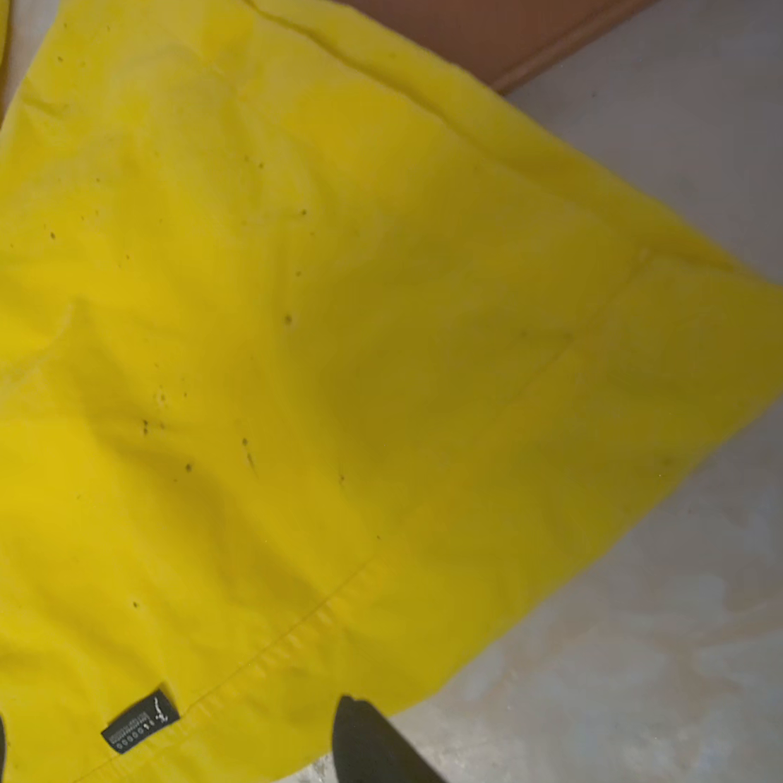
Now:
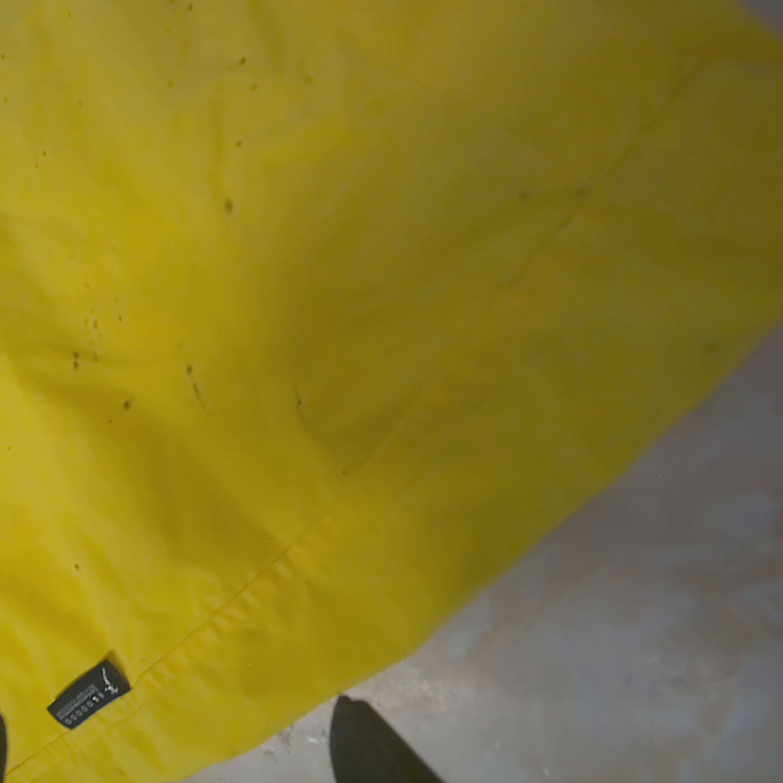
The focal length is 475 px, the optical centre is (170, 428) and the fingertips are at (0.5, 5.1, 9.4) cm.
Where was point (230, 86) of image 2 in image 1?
[292, 230]
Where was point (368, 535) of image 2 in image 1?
[398, 591]
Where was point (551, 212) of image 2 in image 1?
[544, 348]
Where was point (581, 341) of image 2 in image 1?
[571, 445]
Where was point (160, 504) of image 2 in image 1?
[219, 554]
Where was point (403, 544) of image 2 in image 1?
[428, 599]
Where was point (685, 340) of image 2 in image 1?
[651, 451]
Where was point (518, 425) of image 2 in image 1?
[522, 508]
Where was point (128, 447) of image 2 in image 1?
[189, 503]
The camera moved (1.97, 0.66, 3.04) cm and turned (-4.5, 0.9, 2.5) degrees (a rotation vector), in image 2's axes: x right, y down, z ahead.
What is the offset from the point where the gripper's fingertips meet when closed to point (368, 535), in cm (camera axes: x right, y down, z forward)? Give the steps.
In image 1: (398, 591)
Lens distortion: small
Without the rotation = (398, 591) rotated by (4.5, -0.9, -2.5) degrees = (390, 540)
Disparity in x = 390 - 368 = 22 px
Pixels from centre = 390 - 170 = 220 px
Depth = (focal length * move right - pixels from centre * move ahead) / disparity = (475 * 1.97 - 220 * 3.04) / 22 = (935.75 - 668.8) / 22 = 266.95 / 22 = 12.1 cm
Right of the camera: about 5.0 cm
Down from the camera: about 2.5 cm
From the fingertips = (right, down, depth) - fingertips = (5.0, 2.5, 12.1) - (0.5, 5.1, 9.4) = (4.5, -2.6, 2.7) cm
Would the fingertips close on that exact spot? no
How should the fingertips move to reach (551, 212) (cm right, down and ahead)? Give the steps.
In image 1: (544, 348)
Lens distortion: small, but non-square pixels can throw off triangulation
Depth: about 10.4 cm
Right of the camera: about 8.4 cm
Down from the camera: about -4.4 cm
From the fingertips = (right, down, depth) - fingertips = (8.4, -4.4, 10.4) - (0.5, 5.1, 9.4) = (7.9, -9.5, 1.0) cm
Would the fingertips close on that exact spot? no
